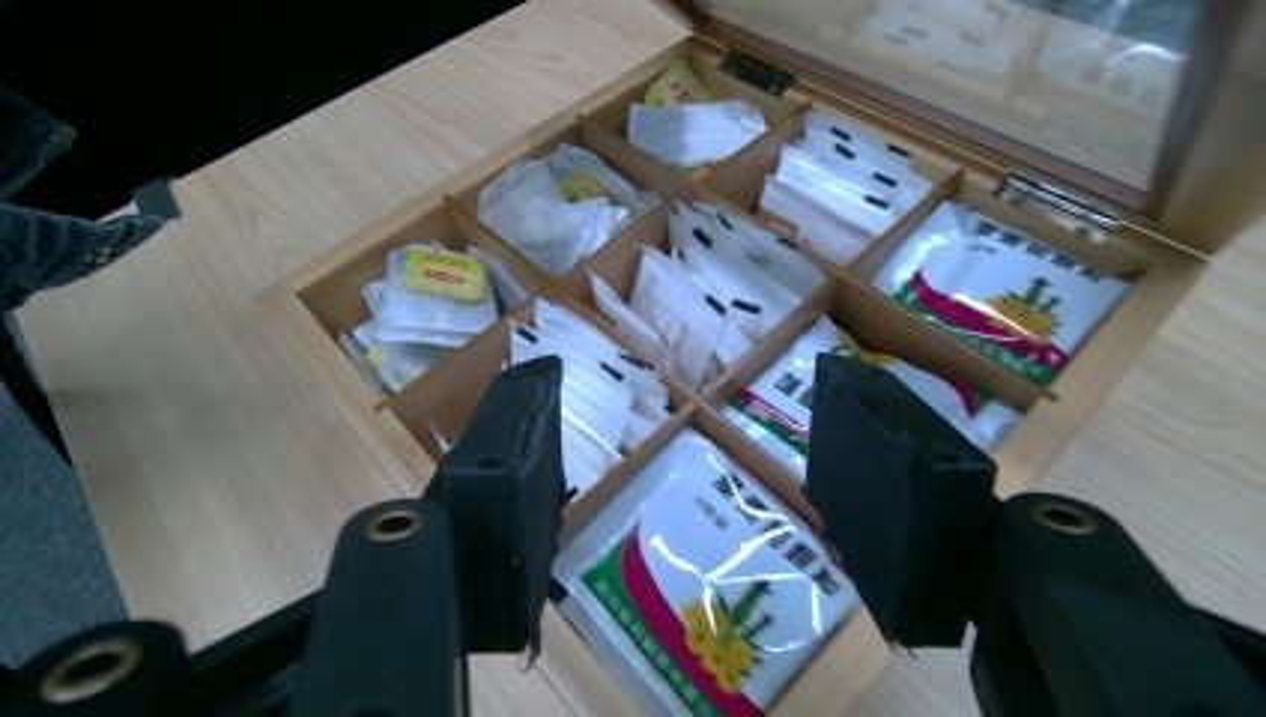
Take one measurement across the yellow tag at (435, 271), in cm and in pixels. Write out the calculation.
True span ≈ 2.8 cm
Opposite edges: (406, 264), (484, 283)
Apparent span = √((484 − 406)² + (283 − 264)²) = 80 px
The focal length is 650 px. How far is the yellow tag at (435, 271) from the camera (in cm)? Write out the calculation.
Depth = focal length × true span ÷ apparent span = 650 × 2.8 ÷ 80 = 22.7 cm
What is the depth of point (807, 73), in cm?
27.3
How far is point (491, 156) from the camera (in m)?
0.27
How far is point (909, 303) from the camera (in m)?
0.22
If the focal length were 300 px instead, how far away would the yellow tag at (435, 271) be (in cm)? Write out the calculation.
Depth = focal length × true span ÷ apparent span = 300 × 2.8 ÷ 80 = 10.5 cm
